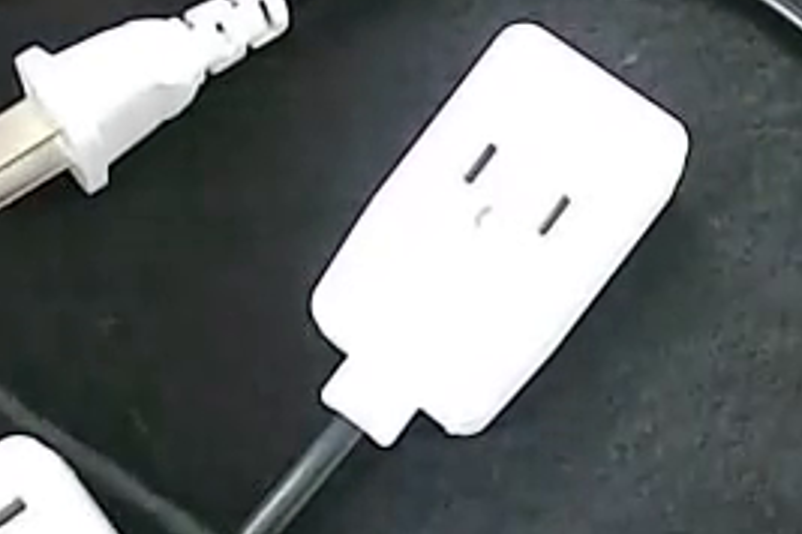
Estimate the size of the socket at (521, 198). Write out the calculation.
Actual size: about 5.6 cm
Endpoints: (352, 421), (615, 75)
Size in the image = sqrt((615 - 352)^2 + (421 - 75)^2) = 435 px
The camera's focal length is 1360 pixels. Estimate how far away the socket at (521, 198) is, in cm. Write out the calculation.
Distance from the camera = focal length * actual size / size in the image = 1360 * 5.6 / 435 = 17.5 cm
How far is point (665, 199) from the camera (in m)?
0.195
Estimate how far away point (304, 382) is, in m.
0.192
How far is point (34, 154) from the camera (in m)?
0.183
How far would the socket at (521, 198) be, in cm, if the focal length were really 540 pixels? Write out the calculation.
Distance from the camera = focal length * actual size / size in the image = 540 * 5.6 / 435 = 7.0 cm
